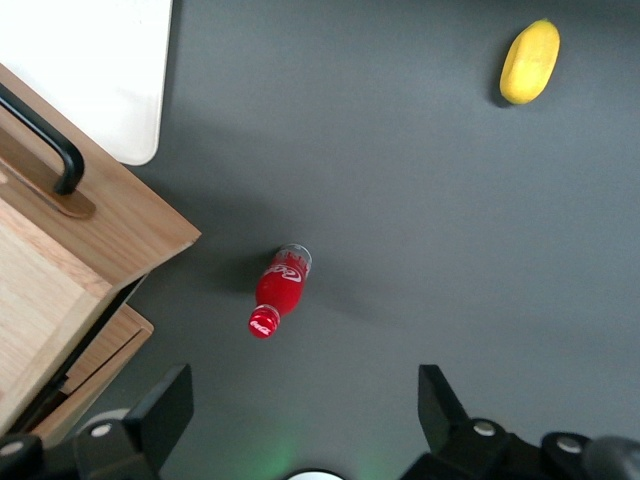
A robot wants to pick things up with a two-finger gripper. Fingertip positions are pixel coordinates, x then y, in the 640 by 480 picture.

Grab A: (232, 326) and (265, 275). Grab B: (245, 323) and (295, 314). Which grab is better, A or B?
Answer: B

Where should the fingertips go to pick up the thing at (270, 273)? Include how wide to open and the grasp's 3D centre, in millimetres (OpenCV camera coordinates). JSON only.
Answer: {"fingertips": [[243, 292], [298, 320]], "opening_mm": 65, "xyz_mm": [-57, 70, 407]}

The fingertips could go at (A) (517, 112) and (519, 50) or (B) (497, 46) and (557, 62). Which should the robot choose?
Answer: B

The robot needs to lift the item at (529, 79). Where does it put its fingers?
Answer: [[488, 56], [559, 73]]

